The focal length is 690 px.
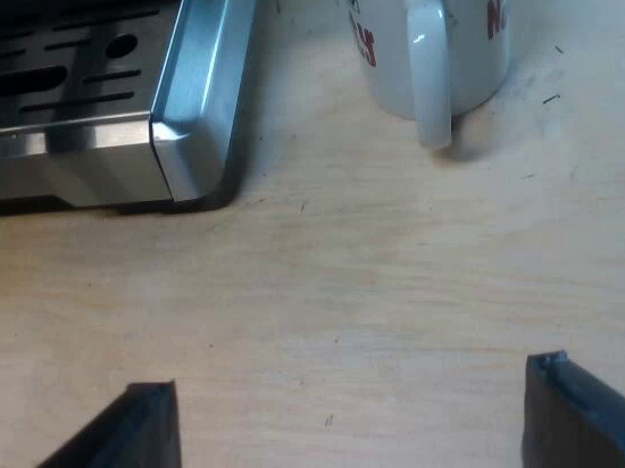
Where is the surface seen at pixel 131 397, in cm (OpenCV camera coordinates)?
(-2.7, 2.4, 10.3)

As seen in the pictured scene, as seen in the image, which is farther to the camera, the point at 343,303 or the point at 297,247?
the point at 297,247

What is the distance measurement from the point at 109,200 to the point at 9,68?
99mm

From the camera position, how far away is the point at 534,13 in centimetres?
40.6

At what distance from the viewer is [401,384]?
0.967ft

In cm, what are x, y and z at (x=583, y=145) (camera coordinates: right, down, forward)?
(13.4, -4.4, 34.5)

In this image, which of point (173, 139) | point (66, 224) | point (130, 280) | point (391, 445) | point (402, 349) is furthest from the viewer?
point (66, 224)

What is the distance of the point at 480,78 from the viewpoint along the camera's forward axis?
0.362 metres

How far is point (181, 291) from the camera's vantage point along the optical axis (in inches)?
13.86

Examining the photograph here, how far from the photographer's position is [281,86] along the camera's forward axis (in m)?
0.422

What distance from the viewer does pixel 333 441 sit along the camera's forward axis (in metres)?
0.288

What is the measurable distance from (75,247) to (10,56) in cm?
11.7

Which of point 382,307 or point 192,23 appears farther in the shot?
point 192,23

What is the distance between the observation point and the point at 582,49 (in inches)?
15.02

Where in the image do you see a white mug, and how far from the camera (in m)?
(449, 34), 0.330 m

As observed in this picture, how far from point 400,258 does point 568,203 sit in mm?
83

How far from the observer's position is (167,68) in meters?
0.363

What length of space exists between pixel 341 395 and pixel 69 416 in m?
0.129
